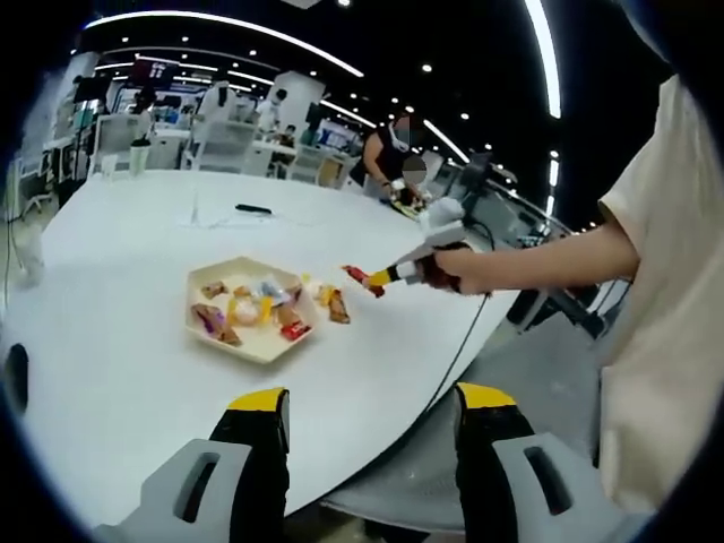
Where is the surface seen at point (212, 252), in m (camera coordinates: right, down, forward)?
(-0.308, -0.049, 0.407)

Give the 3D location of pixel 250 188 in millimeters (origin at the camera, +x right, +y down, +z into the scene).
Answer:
(-468, -359, 840)

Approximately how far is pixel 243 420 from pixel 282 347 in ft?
0.781

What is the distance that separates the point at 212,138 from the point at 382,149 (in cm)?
129.3

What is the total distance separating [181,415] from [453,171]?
5838 millimetres

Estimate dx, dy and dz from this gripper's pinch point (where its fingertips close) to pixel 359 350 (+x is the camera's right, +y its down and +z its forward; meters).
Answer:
(-0.010, 0.064, 0.243)

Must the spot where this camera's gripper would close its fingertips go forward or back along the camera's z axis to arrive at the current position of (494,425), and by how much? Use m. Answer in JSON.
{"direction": "back", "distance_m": 0.058}

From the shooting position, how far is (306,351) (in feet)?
1.053

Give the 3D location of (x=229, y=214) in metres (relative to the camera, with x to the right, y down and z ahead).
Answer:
(-0.382, -0.175, 0.573)

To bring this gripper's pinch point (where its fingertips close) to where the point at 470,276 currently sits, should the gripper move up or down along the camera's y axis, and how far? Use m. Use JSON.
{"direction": "up", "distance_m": 0.052}

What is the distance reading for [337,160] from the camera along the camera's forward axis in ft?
12.181

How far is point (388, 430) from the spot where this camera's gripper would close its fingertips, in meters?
0.196

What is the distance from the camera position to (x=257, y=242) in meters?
0.514

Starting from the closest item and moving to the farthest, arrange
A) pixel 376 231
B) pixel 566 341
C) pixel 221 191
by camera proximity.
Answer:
1. pixel 566 341
2. pixel 221 191
3. pixel 376 231

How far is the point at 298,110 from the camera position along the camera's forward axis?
14.653 ft

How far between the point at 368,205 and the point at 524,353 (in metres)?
1.184

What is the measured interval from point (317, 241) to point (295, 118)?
536.9 centimetres

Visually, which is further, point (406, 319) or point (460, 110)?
point (460, 110)

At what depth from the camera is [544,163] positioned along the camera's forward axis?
11.363 feet

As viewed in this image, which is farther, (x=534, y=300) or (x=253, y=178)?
(x=534, y=300)

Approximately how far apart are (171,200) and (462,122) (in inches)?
208.21

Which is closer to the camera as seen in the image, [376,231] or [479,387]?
[479,387]

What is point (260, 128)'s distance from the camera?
3.173m

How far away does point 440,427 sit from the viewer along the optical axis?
289mm

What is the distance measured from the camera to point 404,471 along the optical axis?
212 mm

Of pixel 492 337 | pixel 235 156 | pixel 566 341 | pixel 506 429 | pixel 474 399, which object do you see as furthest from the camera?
pixel 235 156

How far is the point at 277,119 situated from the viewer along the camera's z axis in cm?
333.7
